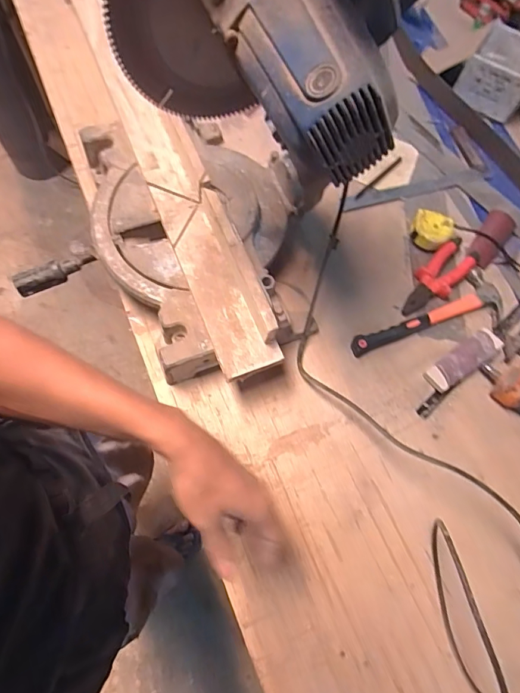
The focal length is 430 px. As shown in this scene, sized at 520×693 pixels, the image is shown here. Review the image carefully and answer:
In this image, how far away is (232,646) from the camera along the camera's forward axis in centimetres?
113.8

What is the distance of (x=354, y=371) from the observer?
683mm

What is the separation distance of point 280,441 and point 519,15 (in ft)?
3.370

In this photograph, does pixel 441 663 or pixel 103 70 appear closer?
pixel 441 663

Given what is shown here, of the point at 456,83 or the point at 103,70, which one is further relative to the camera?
the point at 456,83

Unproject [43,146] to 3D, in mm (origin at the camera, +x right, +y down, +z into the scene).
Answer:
(-815, -745, 1595)

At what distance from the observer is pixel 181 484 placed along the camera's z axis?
354mm

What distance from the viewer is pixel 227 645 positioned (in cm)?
113.7

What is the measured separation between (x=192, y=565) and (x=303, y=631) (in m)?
0.758

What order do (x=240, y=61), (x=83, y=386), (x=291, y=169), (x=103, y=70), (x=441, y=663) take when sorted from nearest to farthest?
(x=83, y=386) → (x=240, y=61) → (x=441, y=663) → (x=291, y=169) → (x=103, y=70)

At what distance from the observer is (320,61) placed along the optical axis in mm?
321

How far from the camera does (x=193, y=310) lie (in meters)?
0.618

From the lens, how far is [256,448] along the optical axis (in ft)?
2.040

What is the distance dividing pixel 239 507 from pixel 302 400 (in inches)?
12.08

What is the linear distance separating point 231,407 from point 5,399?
0.354m

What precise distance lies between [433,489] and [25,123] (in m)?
1.729

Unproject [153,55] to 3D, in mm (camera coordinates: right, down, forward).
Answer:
(-106, -288, 433)

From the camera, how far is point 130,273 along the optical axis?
628mm

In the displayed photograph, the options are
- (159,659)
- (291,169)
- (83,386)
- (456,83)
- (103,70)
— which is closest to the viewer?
(83,386)

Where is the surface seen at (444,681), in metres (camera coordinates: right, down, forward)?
(0.233, 0.426, 0.535)

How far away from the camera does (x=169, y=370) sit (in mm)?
591

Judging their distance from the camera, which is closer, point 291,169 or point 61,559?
point 61,559

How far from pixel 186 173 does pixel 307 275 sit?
9.76 inches
